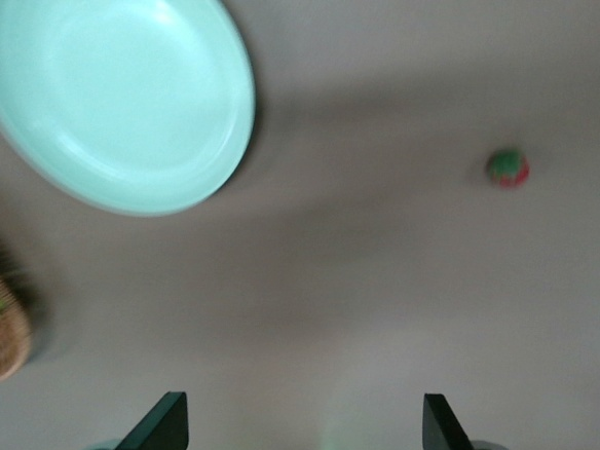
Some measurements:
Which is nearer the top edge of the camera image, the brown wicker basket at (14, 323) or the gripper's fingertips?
The brown wicker basket at (14, 323)

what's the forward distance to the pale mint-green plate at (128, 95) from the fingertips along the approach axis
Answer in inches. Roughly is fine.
Around 6 inches

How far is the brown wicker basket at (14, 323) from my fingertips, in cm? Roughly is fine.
Around 38 centimeters

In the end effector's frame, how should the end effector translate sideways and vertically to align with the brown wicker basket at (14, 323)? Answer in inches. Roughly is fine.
12 inches left and 1 inch down

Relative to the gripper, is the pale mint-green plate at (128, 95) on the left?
Yes

